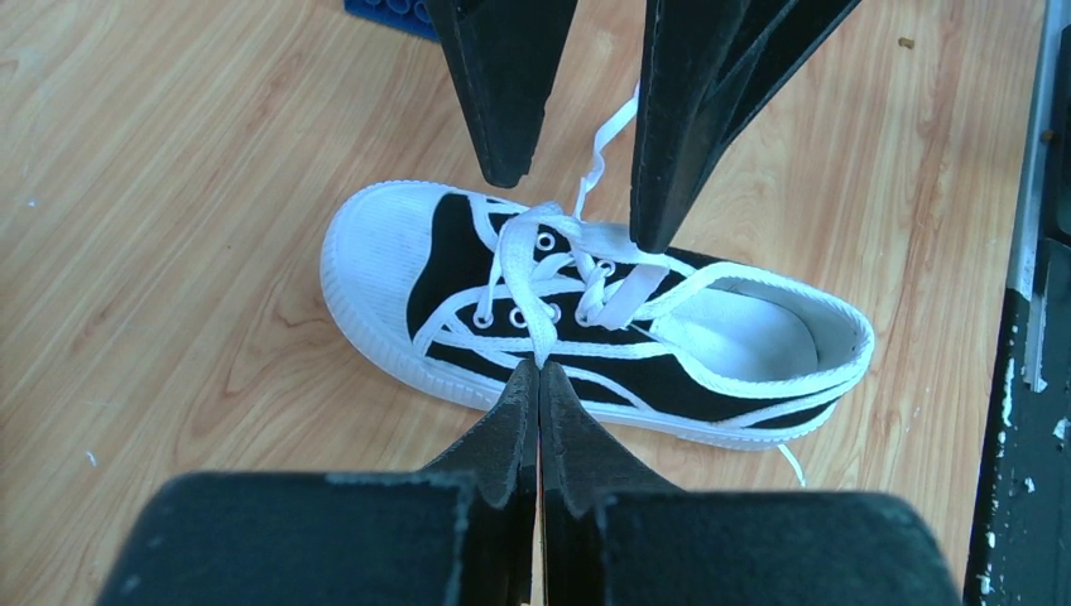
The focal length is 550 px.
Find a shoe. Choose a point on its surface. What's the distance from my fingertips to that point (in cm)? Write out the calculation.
Where the fingertips would meet: pixel (540, 372), depth ≈ 14.9 cm
Shoe: pixel (436, 299), depth ≈ 23.3 cm
Forward = object depth - fingertip depth = 23.3 - 14.9 = 8.4 cm
Right of the fingertips ≈ -4.5 cm
Down from the fingertips ≈ -2.1 cm
Total distance = √(forward² + right² + down²) = √(8.4² + (-4.5)² + (-2.1)²) = 9.8 cm
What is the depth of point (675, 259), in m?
0.220
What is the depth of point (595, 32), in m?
0.342
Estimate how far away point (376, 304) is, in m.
0.231
